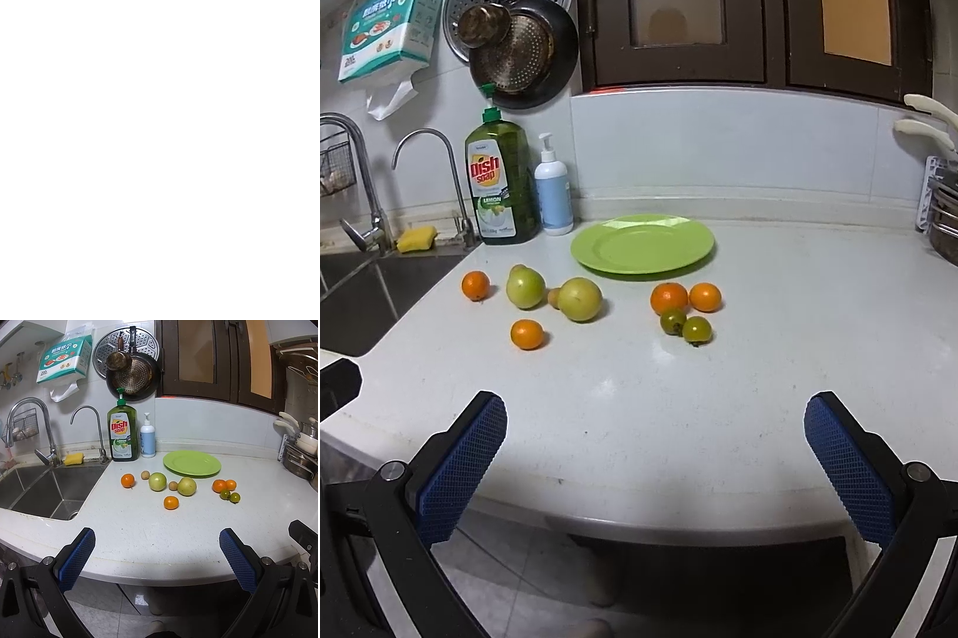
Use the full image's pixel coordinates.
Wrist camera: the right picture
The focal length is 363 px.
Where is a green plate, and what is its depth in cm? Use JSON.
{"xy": [643, 244], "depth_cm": 58.6}
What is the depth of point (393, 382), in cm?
31.6
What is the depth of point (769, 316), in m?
0.408
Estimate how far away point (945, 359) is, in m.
0.309
